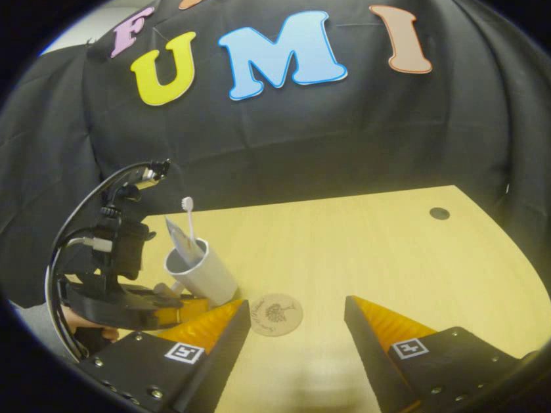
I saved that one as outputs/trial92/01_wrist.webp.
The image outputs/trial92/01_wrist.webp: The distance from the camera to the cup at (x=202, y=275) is 0.26 m.
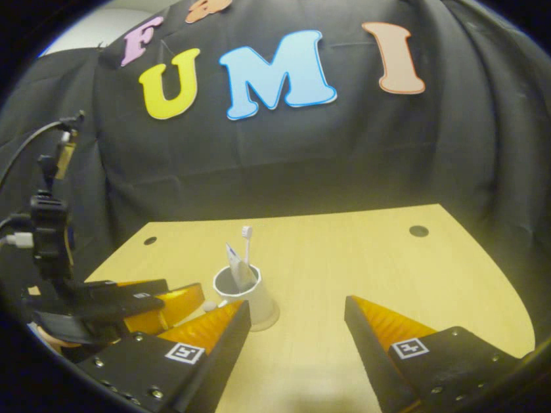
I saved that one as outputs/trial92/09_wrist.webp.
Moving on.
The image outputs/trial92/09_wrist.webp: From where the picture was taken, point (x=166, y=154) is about 0.76 m away.
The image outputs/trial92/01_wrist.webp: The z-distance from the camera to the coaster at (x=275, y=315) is 0.29 m.
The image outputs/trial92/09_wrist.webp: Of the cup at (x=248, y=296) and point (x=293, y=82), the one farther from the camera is point (x=293, y=82).
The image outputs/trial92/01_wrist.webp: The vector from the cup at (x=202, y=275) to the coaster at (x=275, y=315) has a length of 0.14 m.
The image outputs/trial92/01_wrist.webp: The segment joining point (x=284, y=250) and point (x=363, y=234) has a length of 0.18 m.
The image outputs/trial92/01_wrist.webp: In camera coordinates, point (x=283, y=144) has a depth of 0.62 m.
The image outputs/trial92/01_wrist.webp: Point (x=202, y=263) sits 0.26 m from the camera.
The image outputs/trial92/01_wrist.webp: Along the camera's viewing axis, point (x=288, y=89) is 0.52 m out.
